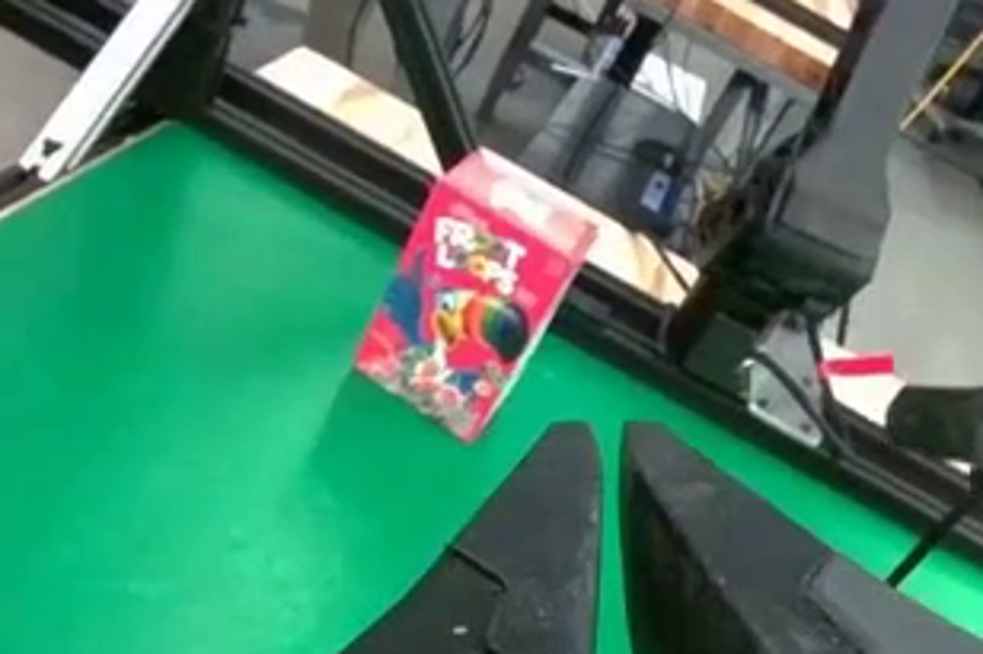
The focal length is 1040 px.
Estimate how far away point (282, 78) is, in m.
0.747
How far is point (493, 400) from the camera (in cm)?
50.7
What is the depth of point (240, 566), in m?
0.407
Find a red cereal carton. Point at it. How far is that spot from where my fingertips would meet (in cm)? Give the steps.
Where the fingertips would meet: at (631, 478), depth ≈ 10.9 cm
Red cereal carton: at (496, 247), depth ≈ 47.3 cm
Forward = object depth - fingertip depth = 47.3 - 10.9 = 36.4 cm
Right of the fingertips ≈ -2.6 cm
Down from the fingertips ≈ -4.3 cm
Total distance = sqrt(forward^2 + right^2 + down^2) = sqrt(36.4^2 + (-2.6)^2 + (-4.3)^2) = 36.7 cm
